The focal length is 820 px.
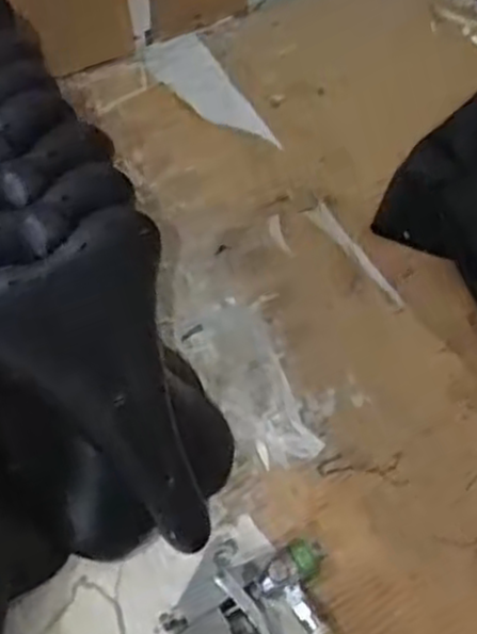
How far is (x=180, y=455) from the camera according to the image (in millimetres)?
587

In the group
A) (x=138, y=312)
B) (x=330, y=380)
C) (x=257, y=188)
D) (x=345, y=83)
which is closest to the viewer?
(x=138, y=312)

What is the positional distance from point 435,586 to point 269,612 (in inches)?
4.90

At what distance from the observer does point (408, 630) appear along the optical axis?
585 mm

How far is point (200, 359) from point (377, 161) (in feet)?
1.423

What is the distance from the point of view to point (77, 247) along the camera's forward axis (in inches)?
20.42

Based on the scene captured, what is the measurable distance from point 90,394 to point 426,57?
630 millimetres

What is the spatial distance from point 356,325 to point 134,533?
0.258 metres

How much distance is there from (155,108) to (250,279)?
0.822ft

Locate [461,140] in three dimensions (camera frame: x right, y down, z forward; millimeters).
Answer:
(222, -176, 806)

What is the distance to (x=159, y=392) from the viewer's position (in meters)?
0.571

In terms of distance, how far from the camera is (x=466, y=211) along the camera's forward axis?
773mm

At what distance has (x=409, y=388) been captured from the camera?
27.12 inches

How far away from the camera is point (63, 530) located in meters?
0.610

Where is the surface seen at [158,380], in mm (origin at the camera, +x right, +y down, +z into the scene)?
(-55, 44, 570)

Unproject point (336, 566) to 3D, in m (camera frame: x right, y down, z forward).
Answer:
(0.073, 0.186, 0.615)

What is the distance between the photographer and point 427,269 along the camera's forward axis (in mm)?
742

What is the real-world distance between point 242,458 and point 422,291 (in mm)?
225

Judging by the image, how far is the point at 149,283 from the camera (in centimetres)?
56.3

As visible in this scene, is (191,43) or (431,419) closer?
(431,419)

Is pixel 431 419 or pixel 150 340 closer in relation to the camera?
pixel 150 340

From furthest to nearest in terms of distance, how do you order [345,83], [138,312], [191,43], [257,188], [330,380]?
1. [345,83]
2. [191,43]
3. [257,188]
4. [330,380]
5. [138,312]

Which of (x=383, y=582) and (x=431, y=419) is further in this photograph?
(x=431, y=419)
